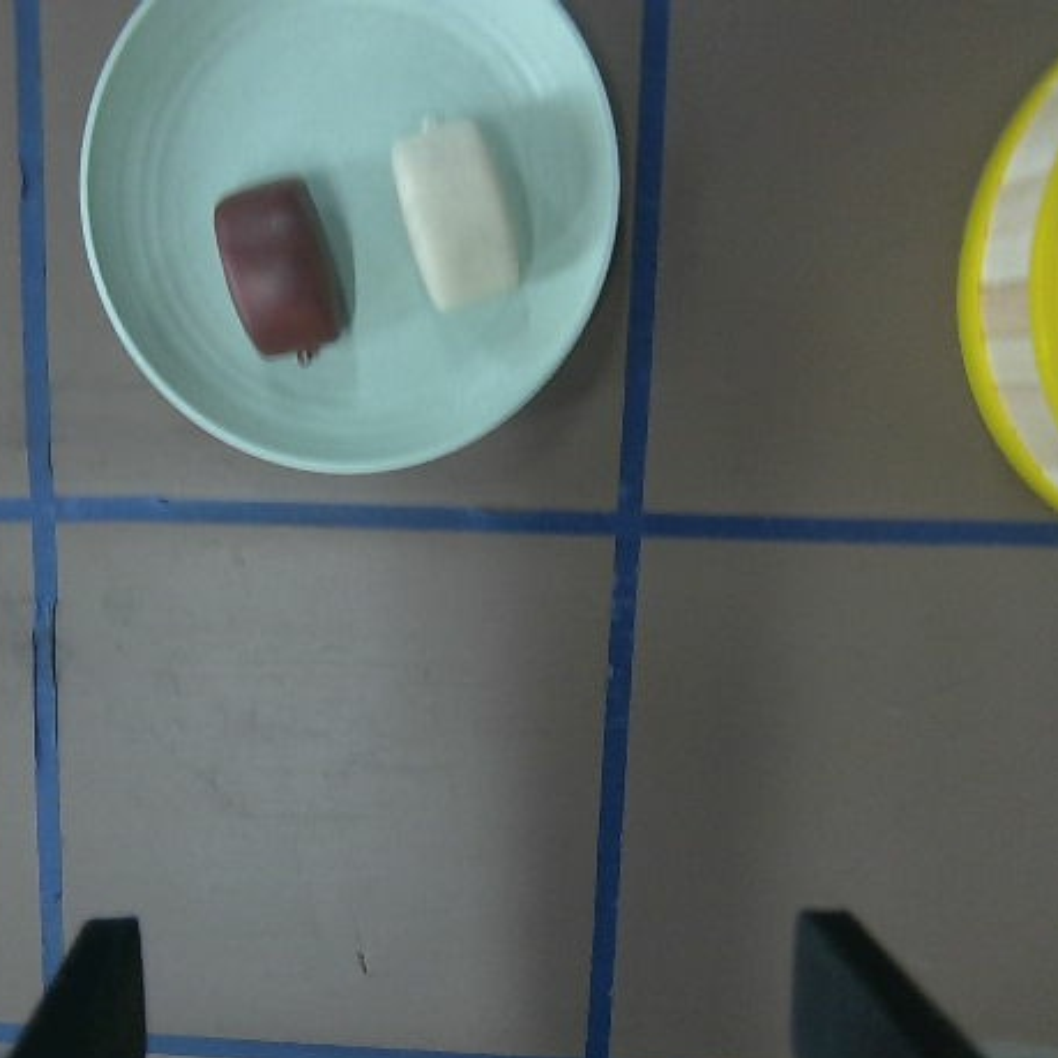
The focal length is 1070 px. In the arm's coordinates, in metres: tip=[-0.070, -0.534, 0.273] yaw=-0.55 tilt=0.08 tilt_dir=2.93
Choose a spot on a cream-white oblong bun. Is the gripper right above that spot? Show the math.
Cream-white oblong bun: at (450, 190)
Going straight down, the gripper lands at: (461, 606)
Offset right in the image ≈ -0.004 m
Offset up in the image ≈ 0.158 m
Image right, in the arm's axes = (cos(yaw), sin(yaw)) = (cos(-0.55), sin(-0.55)) = (0.853, -0.523)
Image up, in the arm's axes = (-sin(yaw), cos(yaw)) = (0.523, 0.853)
Move = offset right * image right + offset up * image up = -0.004 * (0.853, -0.523) + 0.158 * (0.523, 0.853) = (0.079, 0.137) m
Target = tip + move = (-0.070, -0.534) + (0.079, 0.137) = (0.009, -0.397) m
Length of the move = sqrt(0.079^2 + 0.137^2) = 0.158 m
Lined up (within 0.02 m)? 0.158 >= 0.02, so no
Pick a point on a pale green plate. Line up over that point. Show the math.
Pale green plate: at (220, 93)
Going straight down, the gripper lands at: (461, 606)
Offset right in the image ≈ -0.092 m
Offset up in the image ≈ 0.200 m
Image right, in the arm's axes = (cos(yaw), sin(yaw)) = (cos(-0.55), sin(-0.55)) = (0.853, -0.523)
Image up, in the arm's axes = (-sin(yaw), cos(yaw)) = (0.523, 0.853)
Move = offset right * image right + offset up * image up = -0.092 * (0.853, -0.523) + 0.200 * (0.523, 0.853) = (0.026, 0.219) m
Target = tip + move = (-0.070, -0.534) + (0.026, 0.219) = (-0.044, -0.315) m
Length of the move = sqrt(0.026^2 + 0.219^2) = 0.221 m
Lined up to begin with (within 0.02 m)? 0.221 >= 0.02, so no
